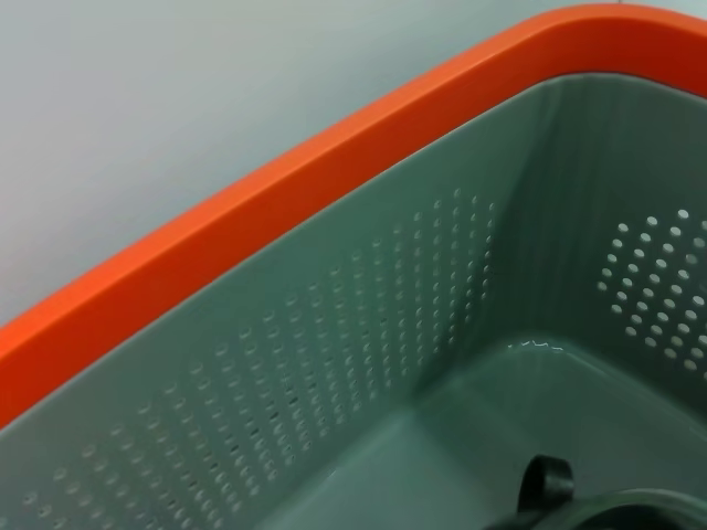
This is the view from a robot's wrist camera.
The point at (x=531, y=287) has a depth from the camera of 33 cm.
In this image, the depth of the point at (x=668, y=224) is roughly 28 cm.
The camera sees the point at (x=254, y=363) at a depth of 24 cm.
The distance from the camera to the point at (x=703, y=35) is 22 cm.
